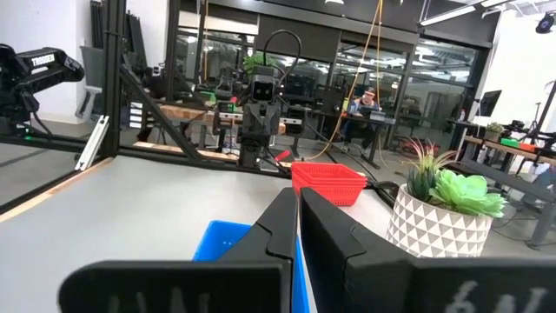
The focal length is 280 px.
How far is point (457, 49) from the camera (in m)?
4.47
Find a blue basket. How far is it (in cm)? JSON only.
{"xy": [224, 233], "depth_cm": 35.7}
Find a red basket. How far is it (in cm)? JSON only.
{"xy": [334, 181], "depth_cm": 61.2}
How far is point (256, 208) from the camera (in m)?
0.57
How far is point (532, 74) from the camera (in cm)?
377.6
